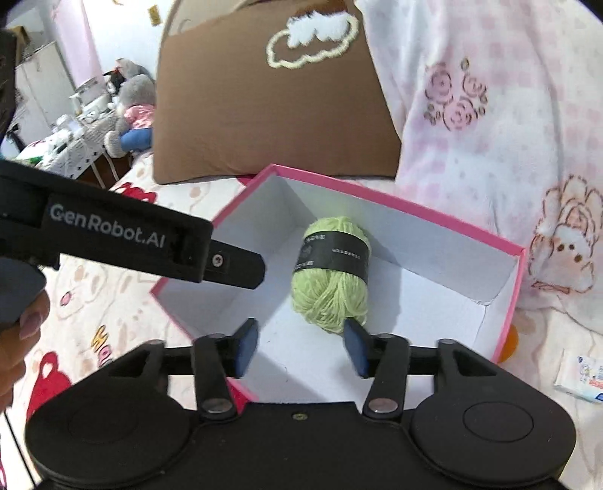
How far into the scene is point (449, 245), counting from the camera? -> From the lens, point (449, 245) is about 23.4 centimetres away.
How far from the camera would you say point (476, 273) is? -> From the lens, point (476, 273) is about 23.3 centimetres away.
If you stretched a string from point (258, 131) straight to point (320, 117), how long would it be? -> As the crow flies, point (258, 131) to point (320, 117) is 11.5 centimetres.
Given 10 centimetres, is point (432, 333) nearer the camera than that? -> no
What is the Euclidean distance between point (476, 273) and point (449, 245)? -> Point (449, 245) lies at a distance from point (476, 273) of about 4.2 centimetres.
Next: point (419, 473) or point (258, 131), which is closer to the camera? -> Between point (258, 131) and point (419, 473), the nearer to the camera turns out to be point (419, 473).
